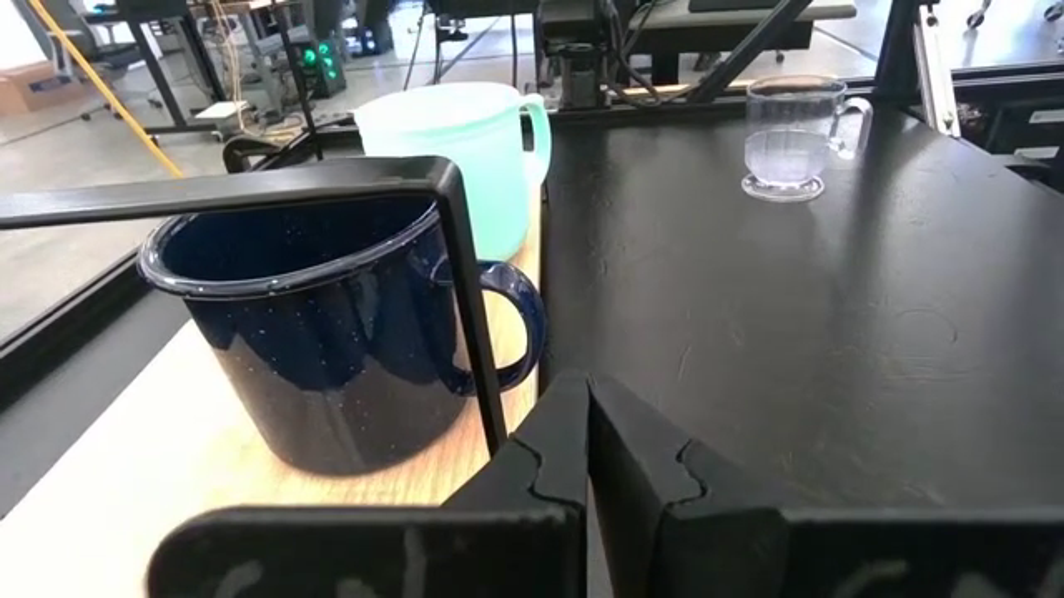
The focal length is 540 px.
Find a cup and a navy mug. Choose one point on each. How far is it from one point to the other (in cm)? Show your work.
Cup: at (795, 105), depth ≈ 43.3 cm
Navy mug: at (311, 283), depth ≈ 15.9 cm
Gap in the image plane ≈ 31.7 cm
Depth gap = 43.3 - 15.9 = 27.4 cm
Distance = √(gap in the image plane² + depth gap²) = √(31.7² + 27.4²) = 41.9 cm
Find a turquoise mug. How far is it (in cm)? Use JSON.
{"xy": [453, 122], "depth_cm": 26.6}
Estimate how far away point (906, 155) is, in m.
0.507
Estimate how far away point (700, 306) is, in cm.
34.9
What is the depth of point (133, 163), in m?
3.292
